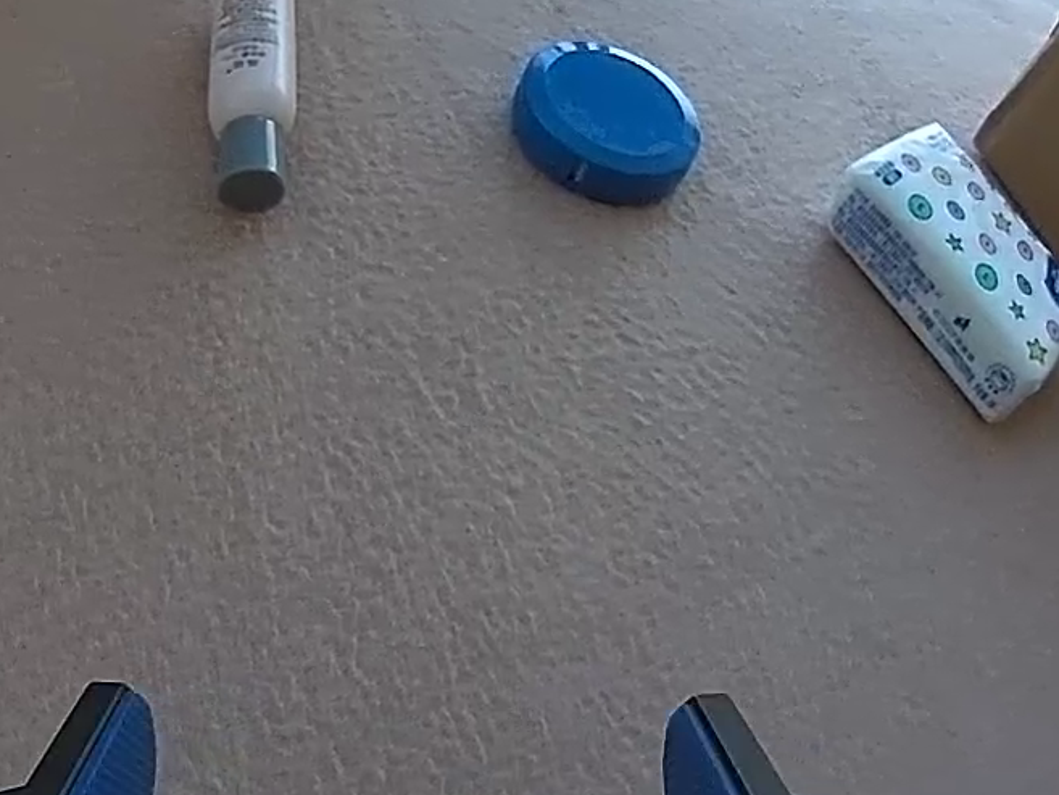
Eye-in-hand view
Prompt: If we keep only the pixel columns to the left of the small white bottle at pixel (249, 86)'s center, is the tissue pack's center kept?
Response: no

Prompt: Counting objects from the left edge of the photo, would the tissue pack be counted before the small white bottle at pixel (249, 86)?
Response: no

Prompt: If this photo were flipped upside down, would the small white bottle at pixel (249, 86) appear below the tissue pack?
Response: yes

